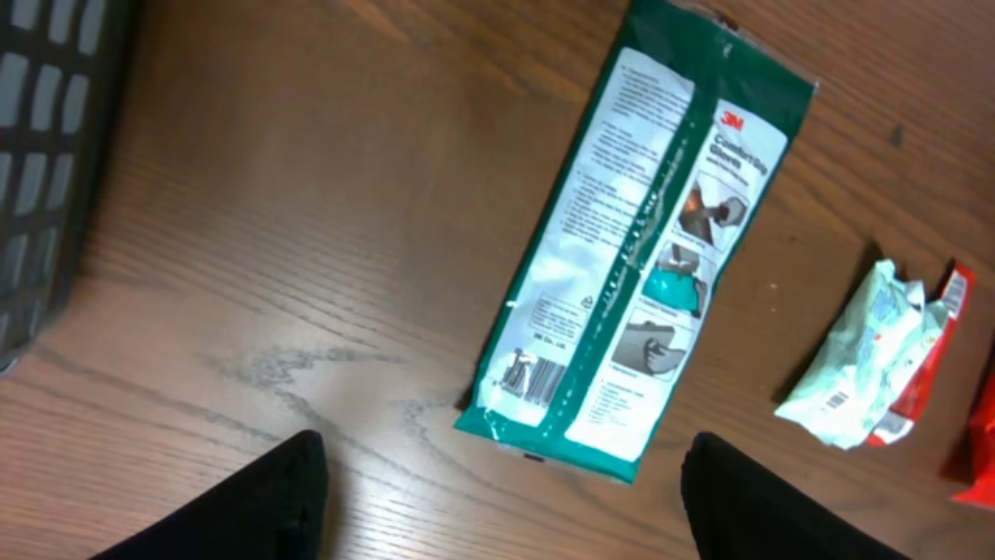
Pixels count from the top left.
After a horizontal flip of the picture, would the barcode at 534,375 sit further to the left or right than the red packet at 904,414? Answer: right
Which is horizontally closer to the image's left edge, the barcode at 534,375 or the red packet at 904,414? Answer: the barcode
